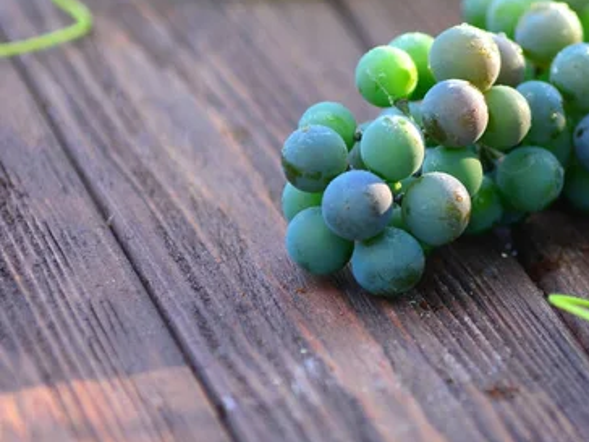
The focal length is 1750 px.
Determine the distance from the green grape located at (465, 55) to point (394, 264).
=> 0.043 m.
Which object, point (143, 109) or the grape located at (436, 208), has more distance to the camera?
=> Point (143, 109).
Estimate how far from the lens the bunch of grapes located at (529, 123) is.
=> 0.350 m.
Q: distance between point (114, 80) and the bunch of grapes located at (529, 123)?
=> 0.123 m.
